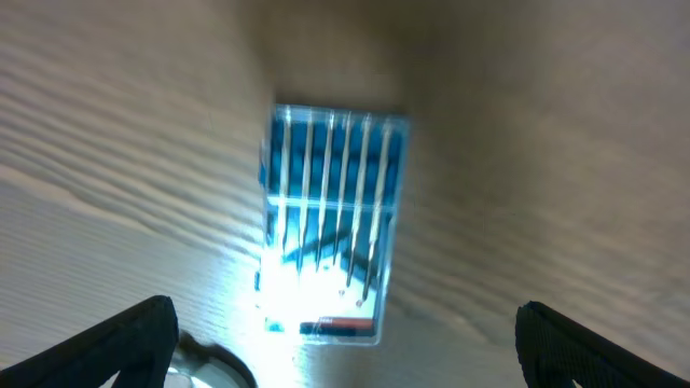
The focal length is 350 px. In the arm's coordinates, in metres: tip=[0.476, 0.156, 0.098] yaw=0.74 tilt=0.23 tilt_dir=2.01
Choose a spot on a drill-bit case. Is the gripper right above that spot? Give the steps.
Drill-bit case: at (331, 149)
Where the gripper would land: (333, 213)
Gap right in the image ≈ -0.001 m
Gap up in the image ≈ 0.035 m
Image right, in the arm's axes = (cos(yaw), sin(yaw)) = (cos(0.74), sin(0.74)) = (0.738, 0.674)
Image up, in the arm's axes = (-sin(yaw), cos(yaw)) = (-0.674, 0.738)
Move = gap right × image right + gap up × image up = -0.001 × (0.738, 0.674) + 0.035 × (-0.674, 0.738) = (-0.024, 0.025) m
Goal = tip + move = (0.476, 0.156) + (-0.024, 0.025) = (0.452, 0.181) m
Length of the move = √((-0.024)² + 0.025²) = 0.035 m
Lined up (within 0.02 m)? 0.035 ≥ 0.02, so no
